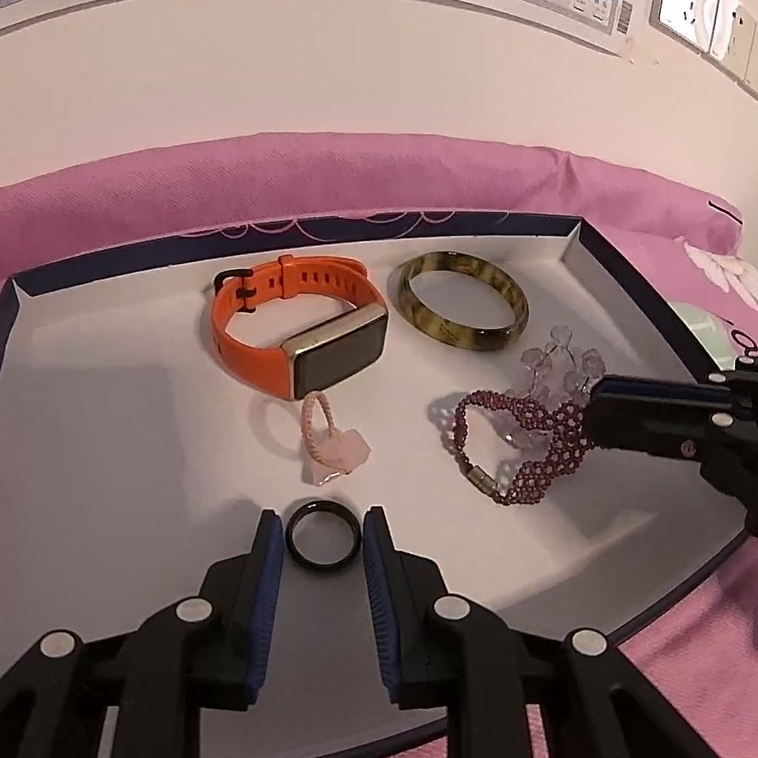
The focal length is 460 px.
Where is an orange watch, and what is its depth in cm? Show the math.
Position in the image: (330, 352)
Opposite edges: (216, 348), (384, 301)
Span in the image = sqrt((384 - 216)**2 + (348 - 301)**2) = 174 px
Actual span ~ 6.2 cm
Distance = focal length * actual span / span in the image = 460 * 6.2 / 174 = 16.4 cm
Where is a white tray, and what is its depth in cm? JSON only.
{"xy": [120, 466], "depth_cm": 14.0}
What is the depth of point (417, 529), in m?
0.14
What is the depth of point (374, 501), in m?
0.14
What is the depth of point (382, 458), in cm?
15.0
